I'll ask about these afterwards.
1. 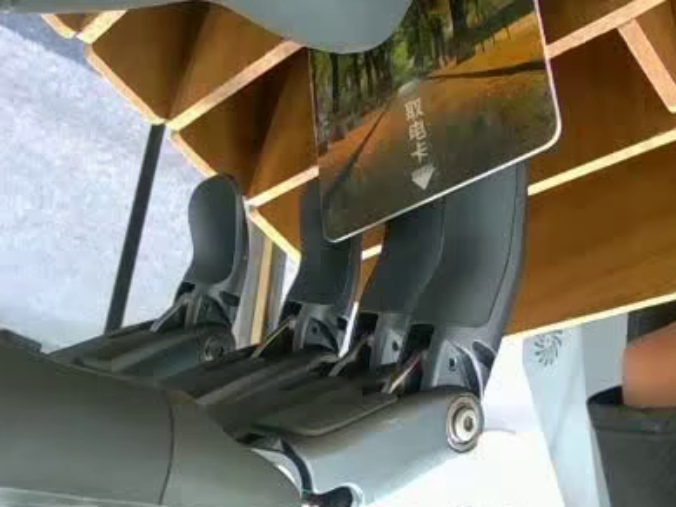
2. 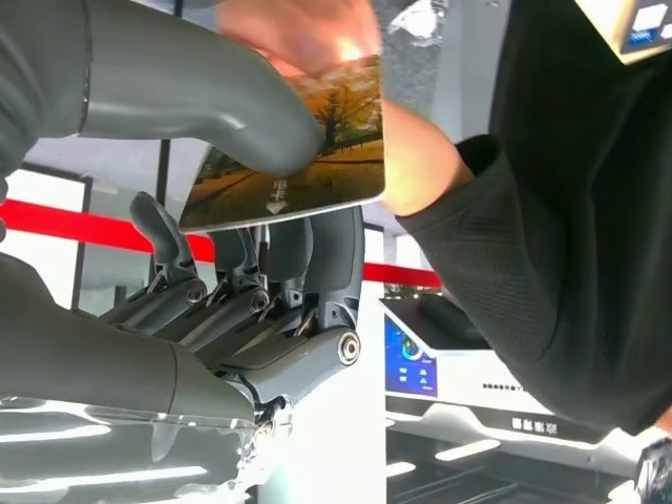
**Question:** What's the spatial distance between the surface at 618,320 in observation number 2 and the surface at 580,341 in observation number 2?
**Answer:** Roughly 4.9 cm.

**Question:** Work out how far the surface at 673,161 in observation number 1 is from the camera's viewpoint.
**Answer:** Somewhere near 15.8 cm.

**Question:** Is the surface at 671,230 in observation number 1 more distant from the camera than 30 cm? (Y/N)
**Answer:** N.

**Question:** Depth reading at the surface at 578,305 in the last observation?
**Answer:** Around 46.7 cm.

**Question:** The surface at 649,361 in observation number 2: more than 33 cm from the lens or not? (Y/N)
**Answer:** Y.

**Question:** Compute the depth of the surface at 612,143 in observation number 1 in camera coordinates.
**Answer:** It's 13.9 cm away.

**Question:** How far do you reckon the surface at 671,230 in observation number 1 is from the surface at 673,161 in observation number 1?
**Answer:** I get 1.7 cm.

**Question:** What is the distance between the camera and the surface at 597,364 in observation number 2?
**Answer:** 47.8 cm or so.

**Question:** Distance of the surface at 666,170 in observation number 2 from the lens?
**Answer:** It's roughly 50.0 cm from the lens.

